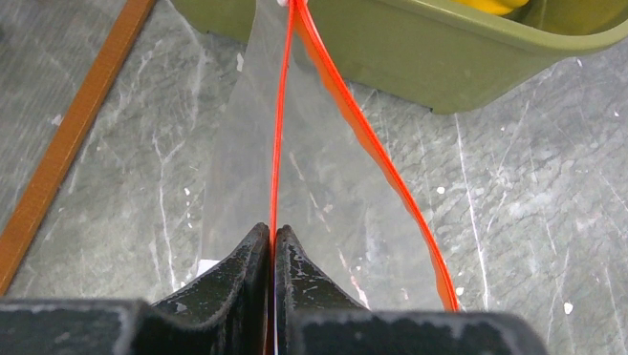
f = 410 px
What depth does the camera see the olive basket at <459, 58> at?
Around 11.9 in

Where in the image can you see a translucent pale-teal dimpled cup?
Not visible

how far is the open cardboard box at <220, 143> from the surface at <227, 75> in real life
No open cardboard box visible

